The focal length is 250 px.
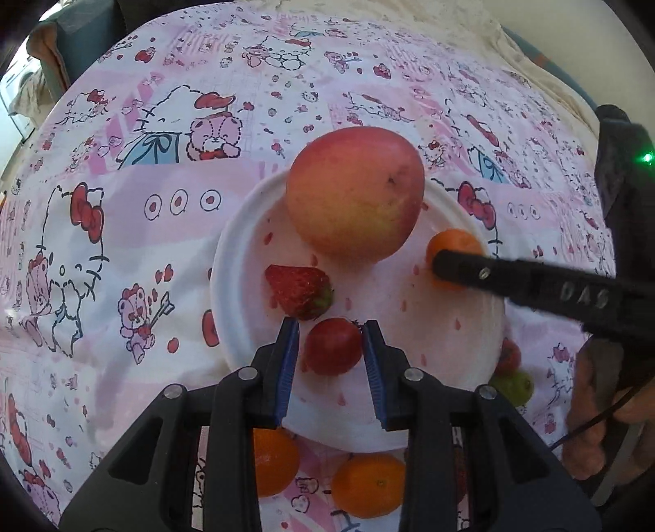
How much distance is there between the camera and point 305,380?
0.428ft

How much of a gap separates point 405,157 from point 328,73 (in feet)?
0.736

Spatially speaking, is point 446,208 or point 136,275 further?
point 446,208

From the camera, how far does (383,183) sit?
0.107 m

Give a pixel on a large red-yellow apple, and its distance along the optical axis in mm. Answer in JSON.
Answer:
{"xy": [355, 190], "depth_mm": 109}

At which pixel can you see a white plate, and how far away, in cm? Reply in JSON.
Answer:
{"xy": [233, 262], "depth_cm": 13.4}

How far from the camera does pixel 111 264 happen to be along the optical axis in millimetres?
125

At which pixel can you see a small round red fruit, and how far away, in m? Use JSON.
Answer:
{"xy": [334, 347], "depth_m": 0.121}

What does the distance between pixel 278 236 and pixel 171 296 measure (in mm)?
79

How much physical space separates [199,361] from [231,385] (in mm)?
67

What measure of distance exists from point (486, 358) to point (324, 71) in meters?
0.336

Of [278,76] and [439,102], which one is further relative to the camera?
[439,102]

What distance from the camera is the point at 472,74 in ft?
1.176

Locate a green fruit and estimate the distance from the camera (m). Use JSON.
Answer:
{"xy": [514, 387], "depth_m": 0.131}

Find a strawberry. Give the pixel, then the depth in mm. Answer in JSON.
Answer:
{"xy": [301, 291], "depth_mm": 129}

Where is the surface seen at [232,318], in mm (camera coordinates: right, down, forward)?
(-50, 28, 121)

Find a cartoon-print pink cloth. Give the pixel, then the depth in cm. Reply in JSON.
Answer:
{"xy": [123, 229], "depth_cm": 13.0}

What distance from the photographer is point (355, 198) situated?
0.359ft

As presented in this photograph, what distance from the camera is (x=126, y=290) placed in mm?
127

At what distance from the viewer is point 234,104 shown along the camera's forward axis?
18.5 centimetres

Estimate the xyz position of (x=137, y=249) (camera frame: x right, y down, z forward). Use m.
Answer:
(-0.129, -0.009, 0.134)

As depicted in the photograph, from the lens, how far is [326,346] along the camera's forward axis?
121 millimetres

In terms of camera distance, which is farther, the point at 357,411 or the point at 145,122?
the point at 145,122
